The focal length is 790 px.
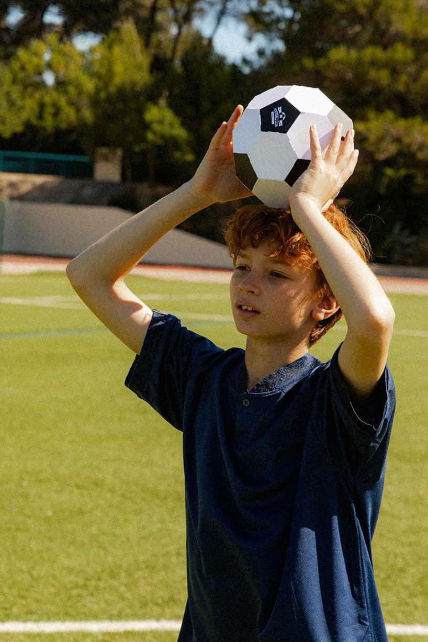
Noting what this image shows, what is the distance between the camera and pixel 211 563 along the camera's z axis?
1.63 meters

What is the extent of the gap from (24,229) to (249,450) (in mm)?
34208

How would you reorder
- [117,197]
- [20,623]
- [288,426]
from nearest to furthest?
[288,426] → [20,623] → [117,197]

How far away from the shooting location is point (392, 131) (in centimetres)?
2844

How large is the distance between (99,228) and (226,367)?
31.9 m

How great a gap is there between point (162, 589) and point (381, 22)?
1180 inches

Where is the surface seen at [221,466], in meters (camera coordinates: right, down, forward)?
(0.02, 0.31, 1.67)

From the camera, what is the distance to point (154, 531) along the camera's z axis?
13.1 feet

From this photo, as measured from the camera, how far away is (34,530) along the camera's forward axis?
3.93 meters

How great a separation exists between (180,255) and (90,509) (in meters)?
28.1

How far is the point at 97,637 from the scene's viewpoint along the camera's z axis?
287cm

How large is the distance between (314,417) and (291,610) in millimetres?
369

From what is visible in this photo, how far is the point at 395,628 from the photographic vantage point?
3028 millimetres

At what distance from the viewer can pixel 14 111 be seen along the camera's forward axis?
35851mm

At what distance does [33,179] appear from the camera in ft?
120

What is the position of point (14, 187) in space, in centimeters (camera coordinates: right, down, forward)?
(-929, -623, 3659)

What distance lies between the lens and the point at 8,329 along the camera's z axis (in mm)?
11116

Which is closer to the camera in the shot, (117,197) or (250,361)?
(250,361)

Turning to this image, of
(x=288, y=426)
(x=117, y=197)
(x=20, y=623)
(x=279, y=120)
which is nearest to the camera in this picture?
(x=288, y=426)

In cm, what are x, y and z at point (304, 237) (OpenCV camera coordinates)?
(19, -18, 168)

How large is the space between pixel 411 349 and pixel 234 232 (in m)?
9.29

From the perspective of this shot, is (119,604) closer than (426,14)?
Yes

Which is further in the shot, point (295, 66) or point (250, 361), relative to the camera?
point (295, 66)
